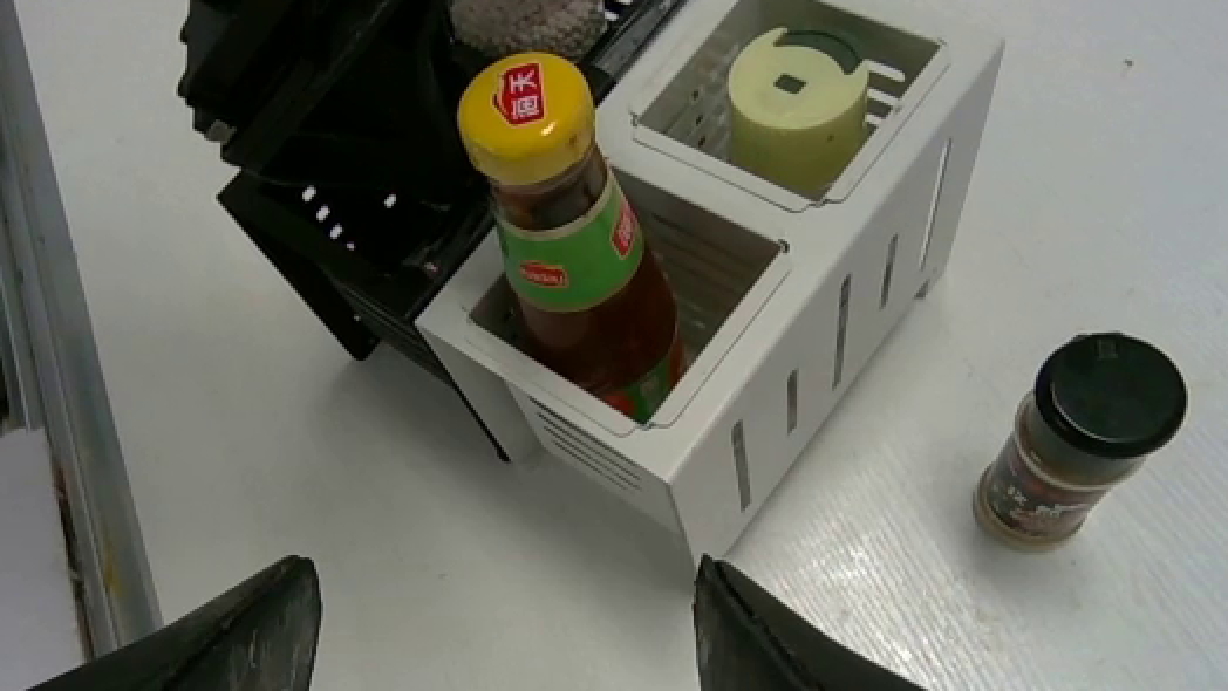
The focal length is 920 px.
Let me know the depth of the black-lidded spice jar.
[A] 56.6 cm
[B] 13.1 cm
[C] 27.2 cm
C

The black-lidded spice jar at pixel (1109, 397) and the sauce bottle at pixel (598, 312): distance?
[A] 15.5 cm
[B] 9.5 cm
A

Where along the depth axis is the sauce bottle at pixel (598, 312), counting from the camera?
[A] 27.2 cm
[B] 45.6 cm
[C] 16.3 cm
A

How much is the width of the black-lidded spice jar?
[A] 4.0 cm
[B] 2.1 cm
A

